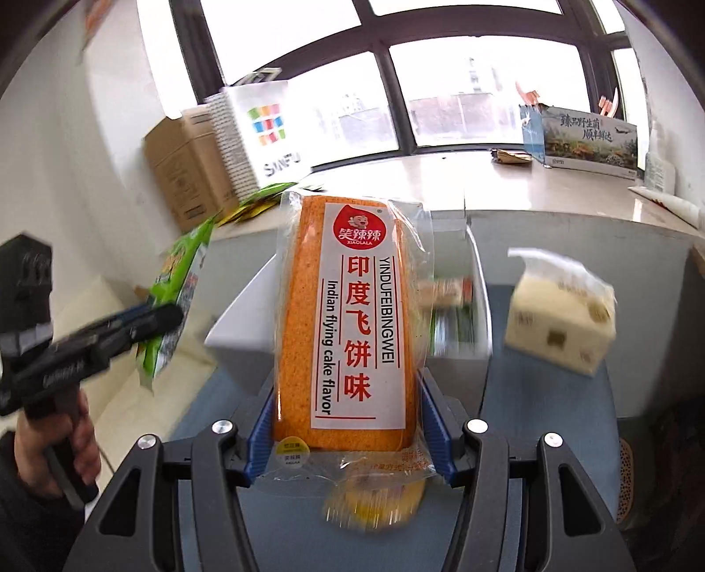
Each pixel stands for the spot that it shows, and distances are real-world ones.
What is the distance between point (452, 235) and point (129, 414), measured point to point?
1179 millimetres
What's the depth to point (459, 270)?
348 millimetres
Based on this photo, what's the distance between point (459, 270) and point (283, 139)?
774 millimetres
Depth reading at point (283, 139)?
786 millimetres
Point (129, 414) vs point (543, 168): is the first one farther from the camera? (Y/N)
Y
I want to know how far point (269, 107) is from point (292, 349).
914 millimetres
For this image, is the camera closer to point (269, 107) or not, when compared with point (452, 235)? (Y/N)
N
